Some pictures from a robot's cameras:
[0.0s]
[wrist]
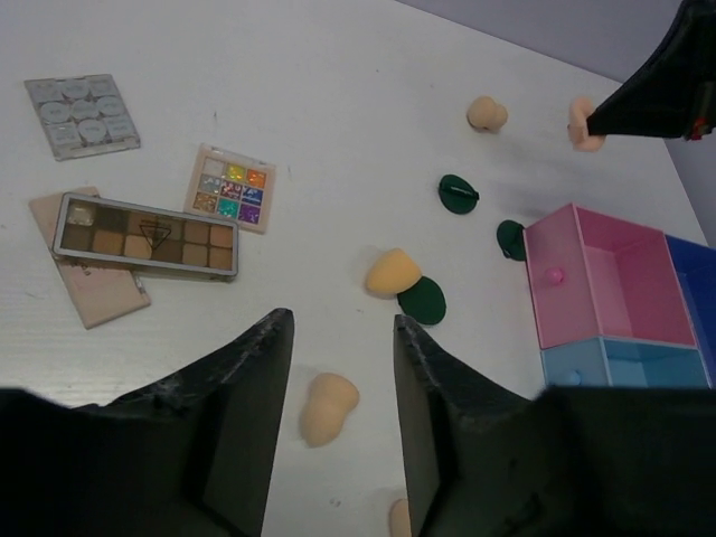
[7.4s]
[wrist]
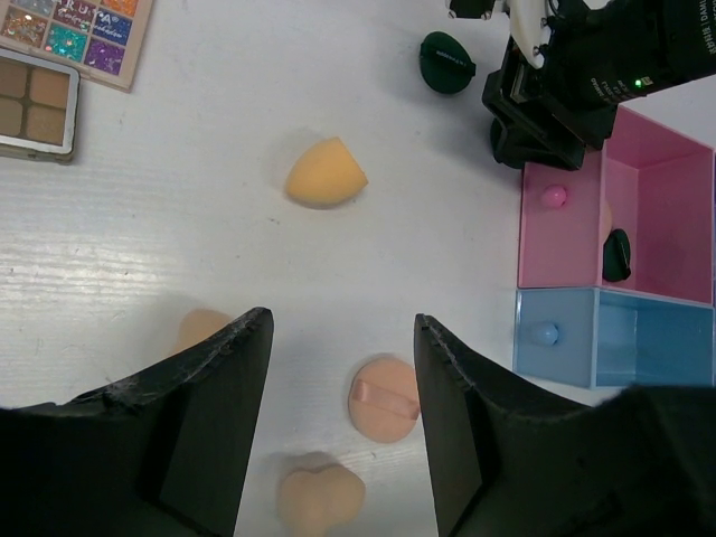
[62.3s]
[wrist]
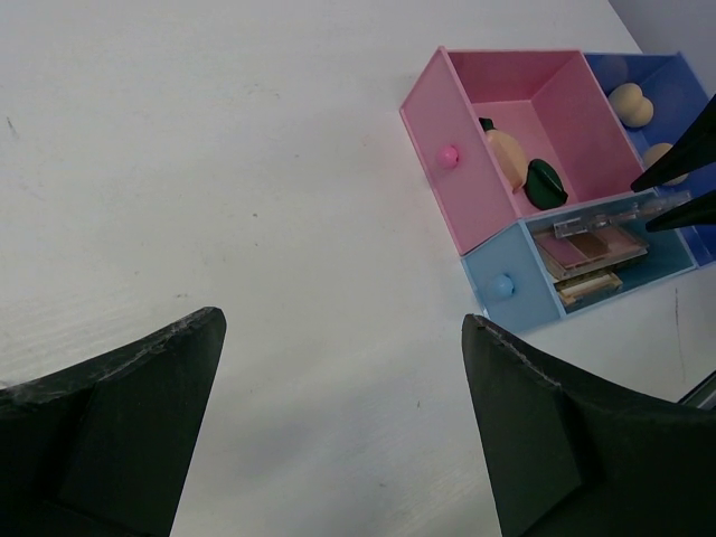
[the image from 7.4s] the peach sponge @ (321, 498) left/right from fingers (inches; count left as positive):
0.6
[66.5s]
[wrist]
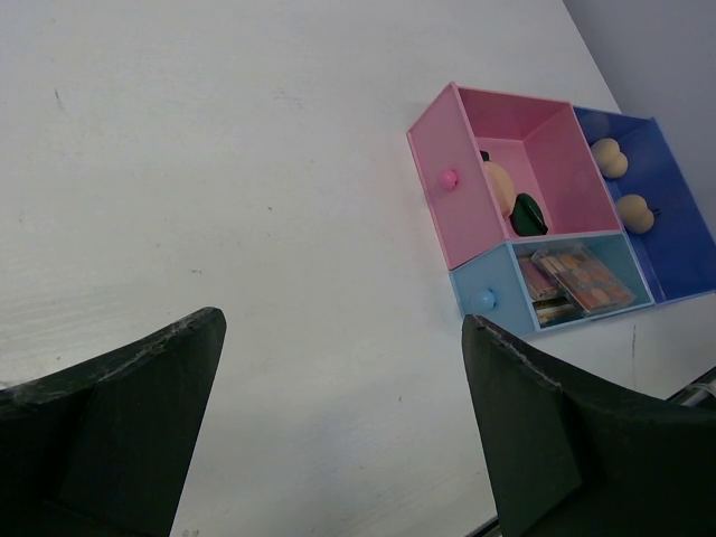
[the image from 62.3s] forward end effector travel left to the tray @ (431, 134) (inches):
9.6
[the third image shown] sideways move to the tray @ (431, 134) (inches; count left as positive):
-2.6
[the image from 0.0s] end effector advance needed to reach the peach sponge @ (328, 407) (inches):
1.9
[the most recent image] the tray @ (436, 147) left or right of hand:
right
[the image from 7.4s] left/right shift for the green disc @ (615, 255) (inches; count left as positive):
-10.0
